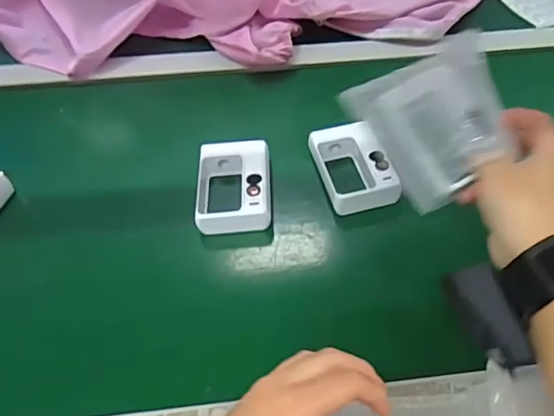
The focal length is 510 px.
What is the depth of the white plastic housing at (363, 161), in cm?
49.7
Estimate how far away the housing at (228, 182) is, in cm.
48.7
